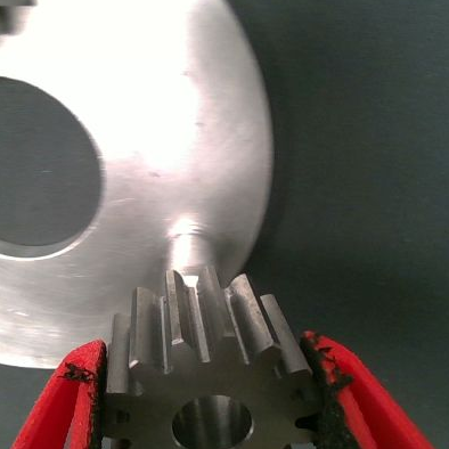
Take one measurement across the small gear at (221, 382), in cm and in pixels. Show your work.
True size: about 3.8 cm
Edge pixels: (107, 382), (312, 382)
Size in pixels = 312 - 107 = 205 px
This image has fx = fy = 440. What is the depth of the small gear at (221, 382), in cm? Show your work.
Depth = focal length * true size / size in pixels = 440 * 3.8 / 205 = 8.2 cm
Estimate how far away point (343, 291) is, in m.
0.133
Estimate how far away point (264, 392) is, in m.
0.081
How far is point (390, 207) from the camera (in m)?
0.120
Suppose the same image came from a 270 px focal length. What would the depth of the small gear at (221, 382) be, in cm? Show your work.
Depth = focal length * true size / size in pixels = 270 * 3.8 / 205 = 5.0 cm
